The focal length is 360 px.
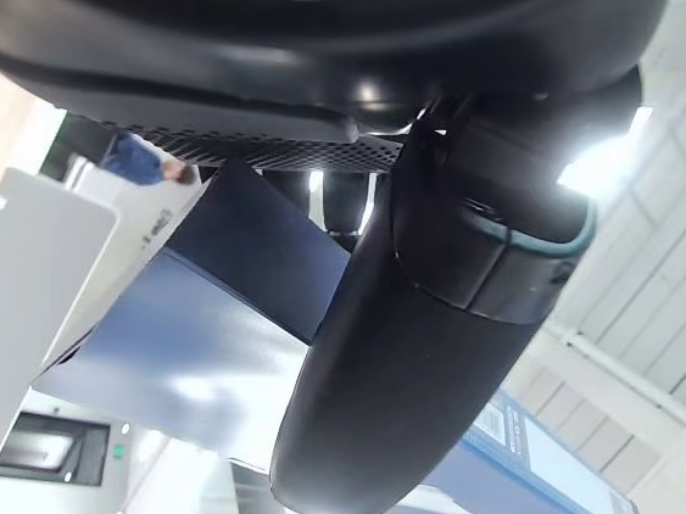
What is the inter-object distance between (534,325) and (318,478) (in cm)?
4.8

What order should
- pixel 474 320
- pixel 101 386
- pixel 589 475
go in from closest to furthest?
pixel 474 320, pixel 101 386, pixel 589 475

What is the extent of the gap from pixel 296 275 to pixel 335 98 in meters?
0.060

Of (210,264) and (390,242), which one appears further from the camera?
(210,264)

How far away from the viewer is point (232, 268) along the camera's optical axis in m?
0.090

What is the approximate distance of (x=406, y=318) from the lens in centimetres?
5.2

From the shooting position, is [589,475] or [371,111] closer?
[371,111]

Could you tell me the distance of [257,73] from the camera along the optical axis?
0.046m

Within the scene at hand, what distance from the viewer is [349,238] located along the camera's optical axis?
138 mm

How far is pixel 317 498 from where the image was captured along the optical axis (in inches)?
2.79

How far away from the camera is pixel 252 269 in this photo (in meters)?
0.094

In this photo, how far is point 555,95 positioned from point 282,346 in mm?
77

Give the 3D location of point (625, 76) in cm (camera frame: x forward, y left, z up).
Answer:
(4.5, -3.4, 2.2)

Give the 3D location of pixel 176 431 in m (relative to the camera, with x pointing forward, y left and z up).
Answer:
(0.124, 0.057, -0.060)

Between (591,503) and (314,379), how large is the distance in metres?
0.154

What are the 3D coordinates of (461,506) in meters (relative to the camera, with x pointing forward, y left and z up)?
(0.142, -0.048, -0.101)

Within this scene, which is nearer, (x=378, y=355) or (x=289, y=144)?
(x=378, y=355)

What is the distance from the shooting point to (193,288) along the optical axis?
86 millimetres

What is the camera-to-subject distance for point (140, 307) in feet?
0.299

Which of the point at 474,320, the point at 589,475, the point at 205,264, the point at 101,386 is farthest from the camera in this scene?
the point at 589,475

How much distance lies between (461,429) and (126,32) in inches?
2.86

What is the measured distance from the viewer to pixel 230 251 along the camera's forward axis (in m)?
0.093
